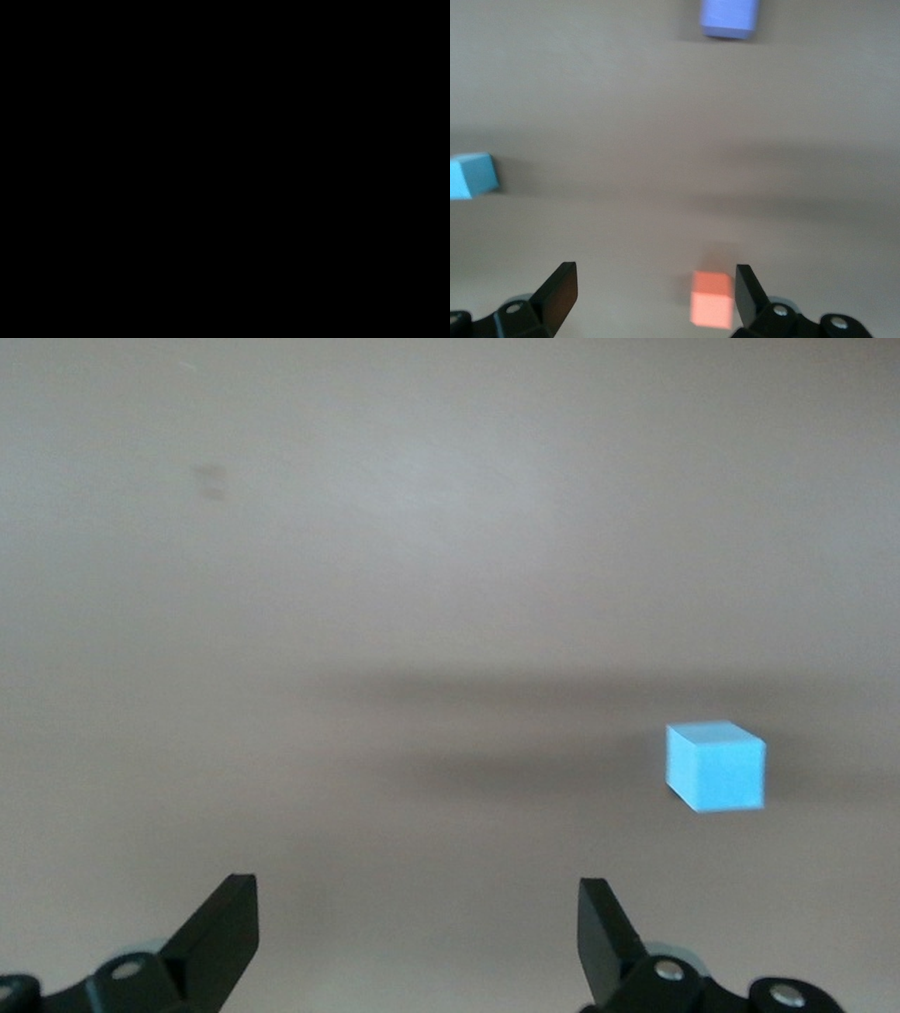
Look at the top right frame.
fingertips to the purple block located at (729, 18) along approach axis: 0.184 m
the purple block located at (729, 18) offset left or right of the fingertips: 0.075 m right
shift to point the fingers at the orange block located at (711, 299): 0.070 m right, 0.180 m down
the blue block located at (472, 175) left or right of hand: Left
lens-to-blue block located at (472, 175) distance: 0.433 m
